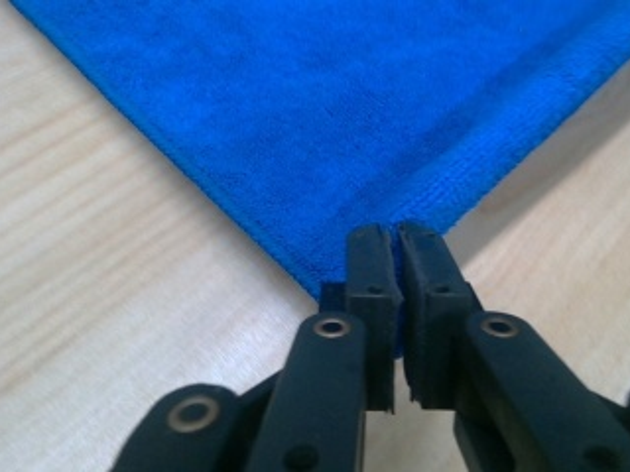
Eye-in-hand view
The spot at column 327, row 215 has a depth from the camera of 13 centimeters.
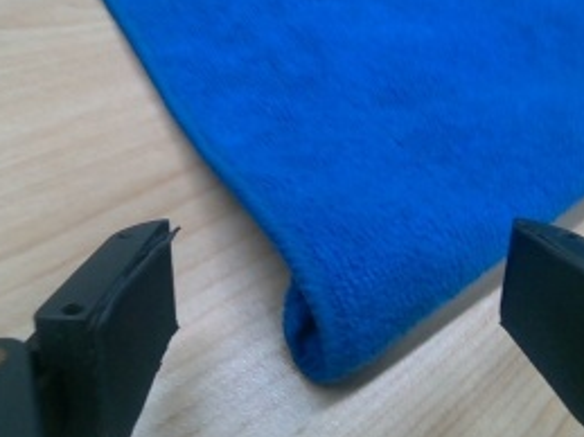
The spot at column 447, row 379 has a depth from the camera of 12 centimeters.
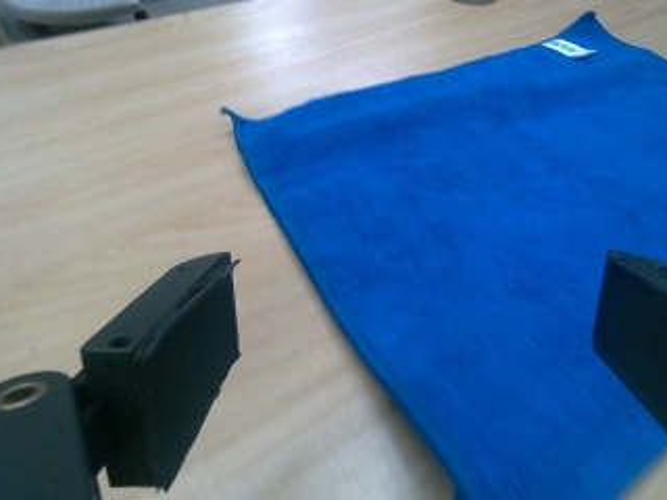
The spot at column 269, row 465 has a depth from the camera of 14 centimeters.
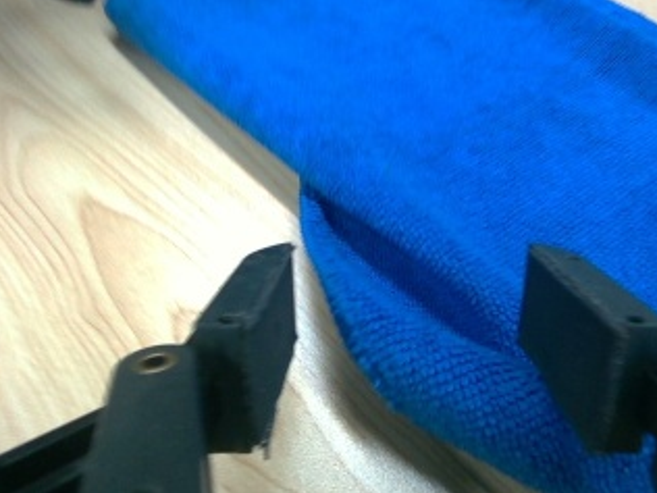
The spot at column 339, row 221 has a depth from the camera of 13 centimeters.
